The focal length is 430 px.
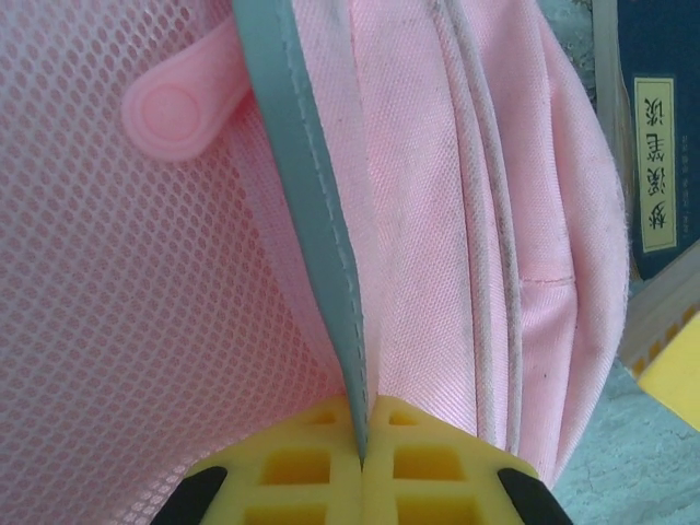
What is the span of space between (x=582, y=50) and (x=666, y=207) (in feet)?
0.318

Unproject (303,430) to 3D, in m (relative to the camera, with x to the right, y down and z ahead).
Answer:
(-0.009, 0.029, 0.075)

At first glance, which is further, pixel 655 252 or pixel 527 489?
pixel 655 252

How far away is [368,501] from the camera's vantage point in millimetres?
56

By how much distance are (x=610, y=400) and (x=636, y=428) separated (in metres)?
0.029

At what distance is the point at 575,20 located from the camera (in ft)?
0.720

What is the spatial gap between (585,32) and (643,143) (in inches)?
2.60

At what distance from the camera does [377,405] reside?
0.085 m

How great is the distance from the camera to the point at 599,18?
0.218 metres

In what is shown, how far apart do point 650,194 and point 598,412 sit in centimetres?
12.6

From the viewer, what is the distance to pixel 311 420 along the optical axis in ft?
0.259

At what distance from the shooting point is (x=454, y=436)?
7.2 centimetres

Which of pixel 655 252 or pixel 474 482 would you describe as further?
pixel 655 252

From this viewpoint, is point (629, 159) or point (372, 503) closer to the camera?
point (372, 503)

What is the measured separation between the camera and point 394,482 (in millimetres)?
60

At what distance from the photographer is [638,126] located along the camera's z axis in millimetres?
223

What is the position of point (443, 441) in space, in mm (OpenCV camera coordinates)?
(15, 30, 72)
